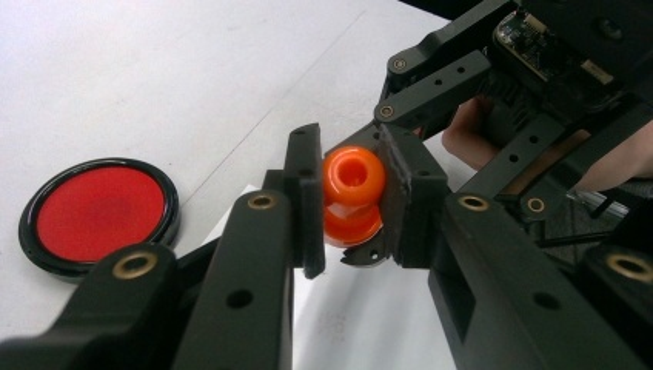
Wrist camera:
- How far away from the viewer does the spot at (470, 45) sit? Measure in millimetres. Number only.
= 137
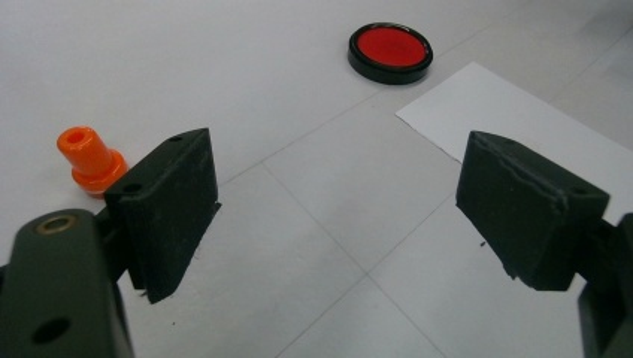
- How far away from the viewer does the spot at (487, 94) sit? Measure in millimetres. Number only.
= 254
